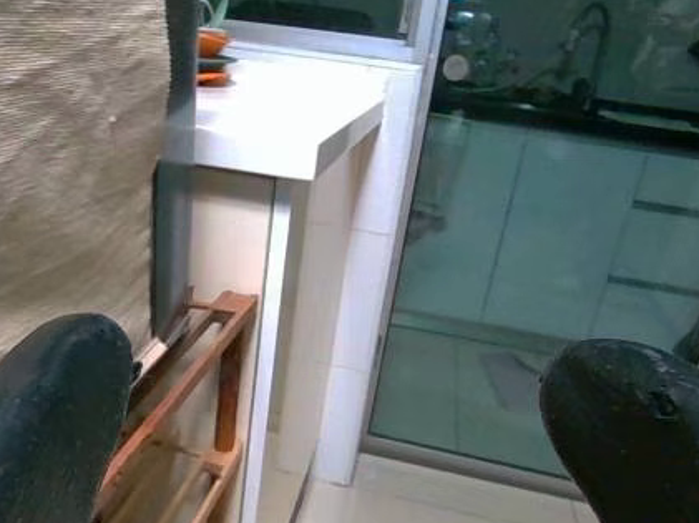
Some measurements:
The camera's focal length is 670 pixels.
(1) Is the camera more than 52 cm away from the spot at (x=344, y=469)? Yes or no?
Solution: Yes
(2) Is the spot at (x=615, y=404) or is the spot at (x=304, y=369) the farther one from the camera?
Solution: The spot at (x=304, y=369)
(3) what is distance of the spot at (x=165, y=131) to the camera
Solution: 41.8 cm
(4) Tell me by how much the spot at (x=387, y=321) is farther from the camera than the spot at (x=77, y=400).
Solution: 106.6 cm
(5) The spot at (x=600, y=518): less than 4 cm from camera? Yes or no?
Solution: No
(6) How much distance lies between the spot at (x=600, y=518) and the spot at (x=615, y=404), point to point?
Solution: 1.8 cm
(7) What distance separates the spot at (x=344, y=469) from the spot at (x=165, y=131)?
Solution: 91.5 cm
